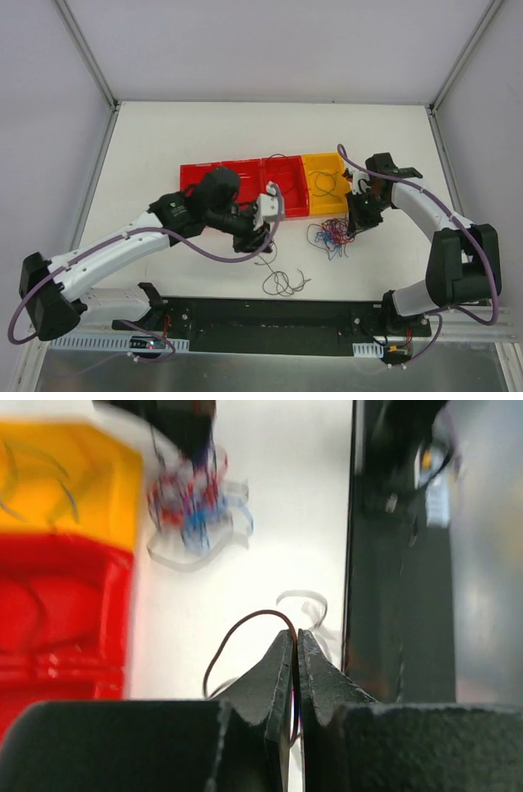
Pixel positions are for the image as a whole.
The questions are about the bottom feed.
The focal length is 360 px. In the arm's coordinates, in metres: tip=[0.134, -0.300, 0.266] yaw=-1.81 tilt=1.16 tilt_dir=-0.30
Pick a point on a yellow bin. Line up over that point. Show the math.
Yellow bin: at (41, 482)
Going straight down, the gripper lands at: (270, 676)
Error right in the picture: about -0.267 m
Error up in the picture: about 0.211 m
Picture right, in the arm's axes = (cos(yaw), sin(yaw)) = (cos(-1.81), sin(-1.81)) = (-0.237, -0.972)
Picture up, in the arm's axes = (-sin(yaw), cos(yaw)) = (0.972, -0.237)
Move = error right * picture right + error up * picture up = -0.267 * (-0.237, -0.972) + 0.211 * (0.972, -0.237) = (0.268, 0.210) m
Target = tip + move = (0.134, -0.300) + (0.268, 0.210) = (0.402, -0.090) m
Length of the move = sqrt(0.268^2 + 0.210^2) = 0.340 m
Lined up already (within 0.02 m)? 0.340 >= 0.02, so no
